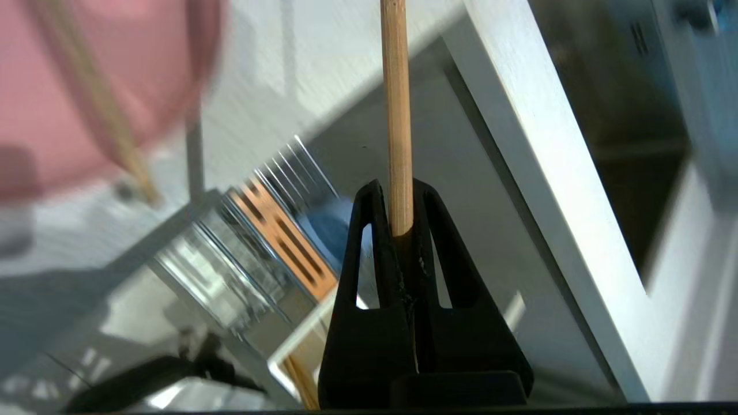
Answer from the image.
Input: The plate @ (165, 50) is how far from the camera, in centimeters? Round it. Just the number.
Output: 20
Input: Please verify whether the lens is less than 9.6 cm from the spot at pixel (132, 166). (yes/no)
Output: No.
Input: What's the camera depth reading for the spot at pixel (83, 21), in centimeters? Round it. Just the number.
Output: 18
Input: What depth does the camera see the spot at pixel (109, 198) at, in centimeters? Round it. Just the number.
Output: 18
